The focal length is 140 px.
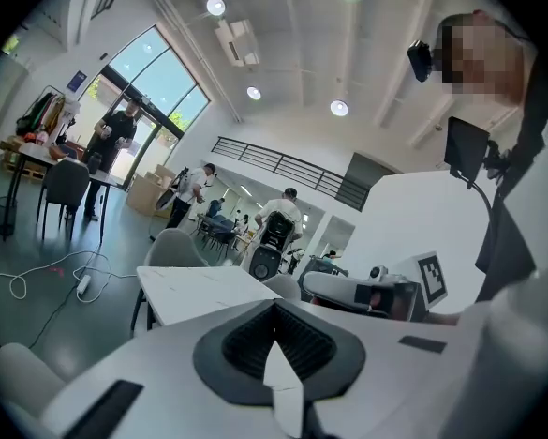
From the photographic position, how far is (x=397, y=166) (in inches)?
132.10

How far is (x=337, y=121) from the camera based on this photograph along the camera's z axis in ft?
12.481

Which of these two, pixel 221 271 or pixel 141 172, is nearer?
pixel 221 271

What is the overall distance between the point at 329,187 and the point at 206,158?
443.8 cm

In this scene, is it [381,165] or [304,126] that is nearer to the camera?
[381,165]

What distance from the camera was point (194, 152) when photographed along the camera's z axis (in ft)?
14.536

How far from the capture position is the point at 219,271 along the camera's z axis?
2.463ft

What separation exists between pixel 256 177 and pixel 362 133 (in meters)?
3.562

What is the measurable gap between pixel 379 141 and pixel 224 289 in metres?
5.202

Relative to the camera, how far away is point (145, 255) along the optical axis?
4.692 feet

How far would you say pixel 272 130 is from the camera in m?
4.624

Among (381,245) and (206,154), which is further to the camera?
(206,154)

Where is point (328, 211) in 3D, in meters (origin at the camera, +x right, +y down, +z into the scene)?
(1.408, -0.213, 3.559)

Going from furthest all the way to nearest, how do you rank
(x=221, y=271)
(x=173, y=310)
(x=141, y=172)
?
(x=141, y=172)
(x=221, y=271)
(x=173, y=310)

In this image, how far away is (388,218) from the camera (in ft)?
6.626

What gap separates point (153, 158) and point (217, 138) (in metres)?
2.526

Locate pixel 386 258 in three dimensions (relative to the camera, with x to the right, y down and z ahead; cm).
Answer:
(153.3, 51.3, 160.4)

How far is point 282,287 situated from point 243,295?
0.578 metres

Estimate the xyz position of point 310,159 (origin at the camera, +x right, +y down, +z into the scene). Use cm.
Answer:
(111.5, -182.3, 411.7)

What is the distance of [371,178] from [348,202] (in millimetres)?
1104

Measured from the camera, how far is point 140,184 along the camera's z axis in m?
2.493

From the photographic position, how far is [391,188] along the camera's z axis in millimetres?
2326

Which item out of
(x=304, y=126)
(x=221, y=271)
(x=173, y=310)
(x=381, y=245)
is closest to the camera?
(x=173, y=310)
